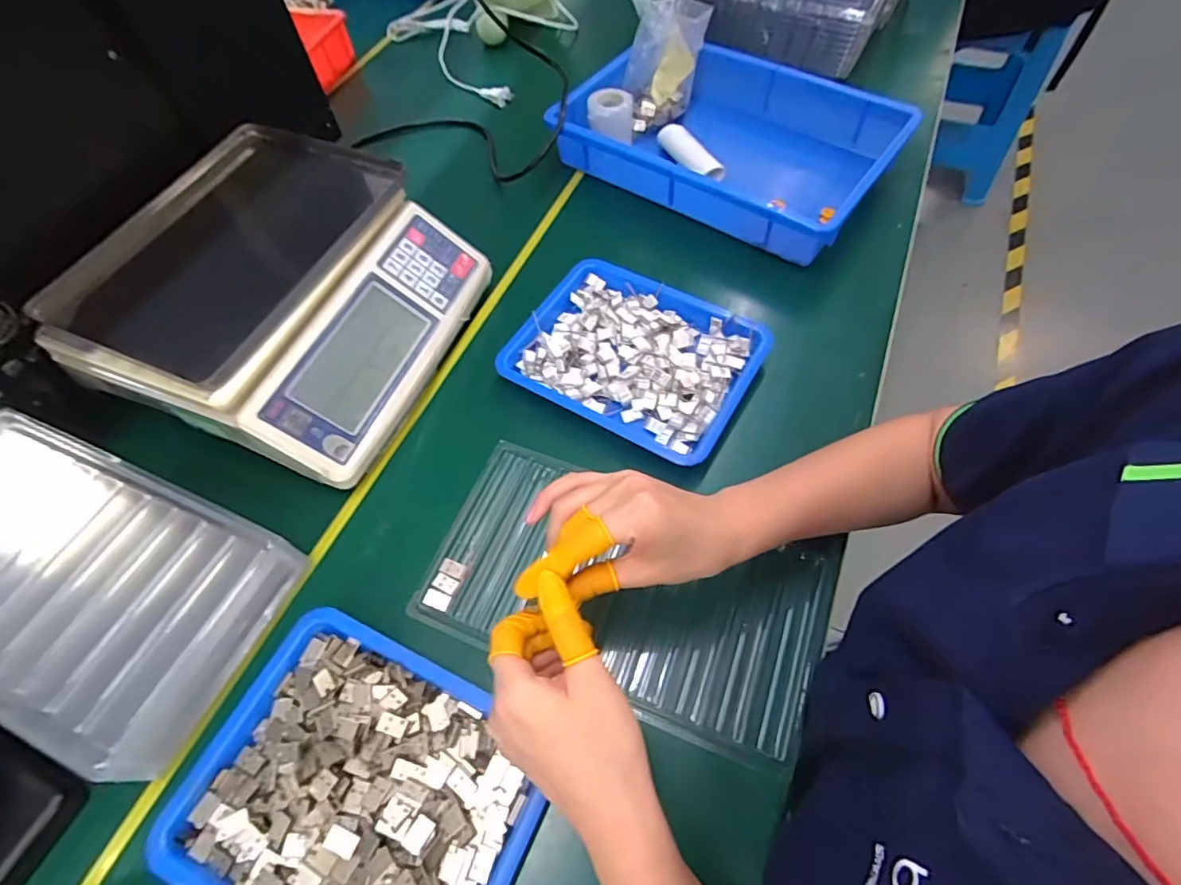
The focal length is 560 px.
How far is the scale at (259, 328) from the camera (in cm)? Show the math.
Edge pixels: (70, 265), (371, 466)
Actual span ≈ 34.5 cm
Apparent span = √((371 − 70)² + (466 − 265)²) = 362 px
Depth = focal length × actual span / apparent span = 560 × 34.5 / 362 = 53.4 cm
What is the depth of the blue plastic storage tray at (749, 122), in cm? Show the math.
Edge pixels: (569, 93), (869, 191)
Actual span ≈ 37.9 cm
Apparent span = √((869 − 569)² + (191 − 93)²) = 316 px
Depth = focal length × actual span / apparent span = 560 × 37.9 / 316 = 67.2 cm
